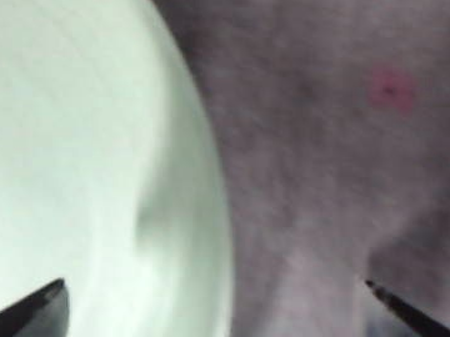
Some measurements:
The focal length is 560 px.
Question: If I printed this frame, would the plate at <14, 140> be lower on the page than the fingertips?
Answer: No.

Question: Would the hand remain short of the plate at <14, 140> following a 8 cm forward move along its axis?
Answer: no

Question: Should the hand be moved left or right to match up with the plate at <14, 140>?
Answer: I'm going with left.

